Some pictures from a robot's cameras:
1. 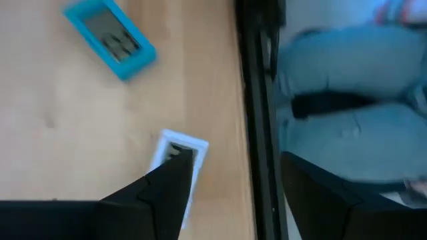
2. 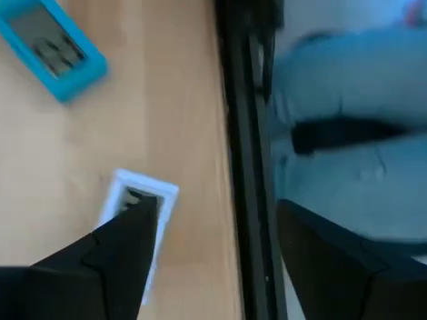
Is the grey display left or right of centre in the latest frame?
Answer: left
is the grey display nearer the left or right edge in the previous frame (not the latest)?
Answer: left
